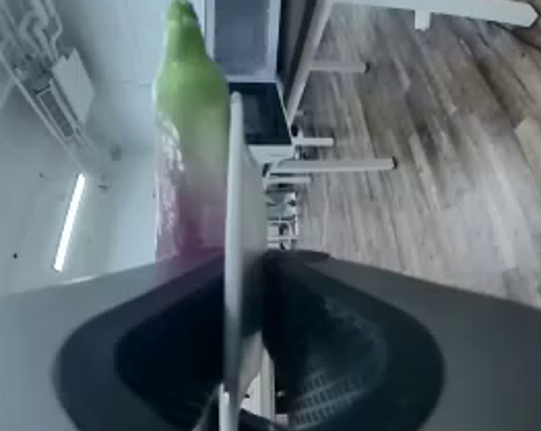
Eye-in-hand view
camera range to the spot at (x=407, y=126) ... 152.6 cm
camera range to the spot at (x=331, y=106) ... 261.6 cm
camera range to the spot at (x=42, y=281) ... 356.4 cm
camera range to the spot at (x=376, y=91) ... 179.5 cm
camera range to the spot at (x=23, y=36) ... 221.2 cm
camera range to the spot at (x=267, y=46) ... 87.5 cm
